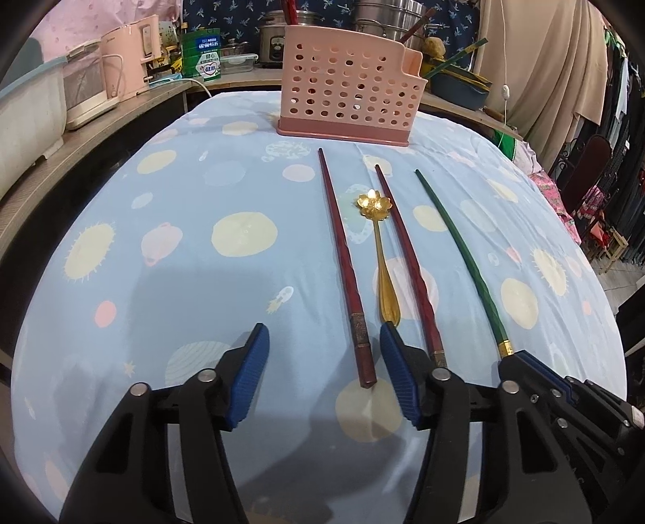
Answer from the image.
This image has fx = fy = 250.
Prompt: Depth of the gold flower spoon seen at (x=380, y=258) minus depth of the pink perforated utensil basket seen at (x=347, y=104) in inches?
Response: approx. -3.5 inches

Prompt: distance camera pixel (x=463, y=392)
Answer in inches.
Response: approx. 2.5 inches

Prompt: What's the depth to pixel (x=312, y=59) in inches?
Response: approx. 8.2 inches

